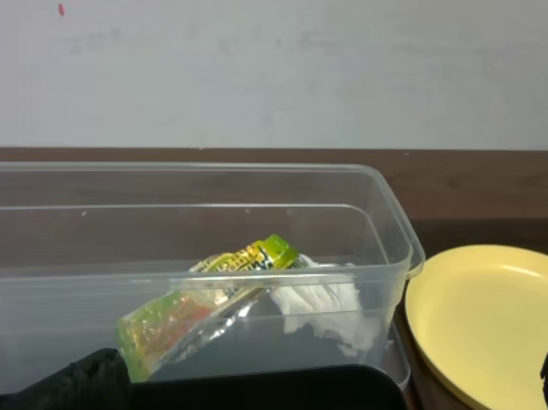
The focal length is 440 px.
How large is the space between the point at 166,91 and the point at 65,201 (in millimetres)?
279

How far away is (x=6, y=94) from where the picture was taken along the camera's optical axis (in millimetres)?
588

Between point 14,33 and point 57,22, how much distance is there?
0.169ft

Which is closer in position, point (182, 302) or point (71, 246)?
point (182, 302)

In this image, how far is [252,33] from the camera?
1.810 ft

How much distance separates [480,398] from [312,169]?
0.20 metres

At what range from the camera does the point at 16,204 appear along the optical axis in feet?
1.13

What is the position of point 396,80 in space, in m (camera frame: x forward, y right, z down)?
(0.578, 0.164, -0.166)

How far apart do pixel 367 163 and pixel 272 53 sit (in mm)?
185

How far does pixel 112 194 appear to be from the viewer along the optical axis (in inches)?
13.57

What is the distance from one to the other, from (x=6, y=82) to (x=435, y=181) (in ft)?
1.76

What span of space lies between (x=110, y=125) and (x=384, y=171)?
35.9cm

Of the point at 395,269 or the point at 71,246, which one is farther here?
the point at 71,246

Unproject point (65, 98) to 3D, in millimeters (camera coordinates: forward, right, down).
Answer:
(591, -255, -132)

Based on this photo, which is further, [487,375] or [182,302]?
[487,375]

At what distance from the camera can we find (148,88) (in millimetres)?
584

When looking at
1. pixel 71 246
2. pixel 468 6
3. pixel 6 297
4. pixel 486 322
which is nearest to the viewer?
pixel 6 297

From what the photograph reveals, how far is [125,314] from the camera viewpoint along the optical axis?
0.24m

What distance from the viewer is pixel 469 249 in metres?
0.37

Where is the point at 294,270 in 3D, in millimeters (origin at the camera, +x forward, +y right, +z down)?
(229, 11, 34)

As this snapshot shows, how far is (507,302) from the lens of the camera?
1.100 ft

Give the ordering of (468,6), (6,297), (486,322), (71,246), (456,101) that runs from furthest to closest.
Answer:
(456,101) > (468,6) > (71,246) > (486,322) > (6,297)

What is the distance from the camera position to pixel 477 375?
276 mm
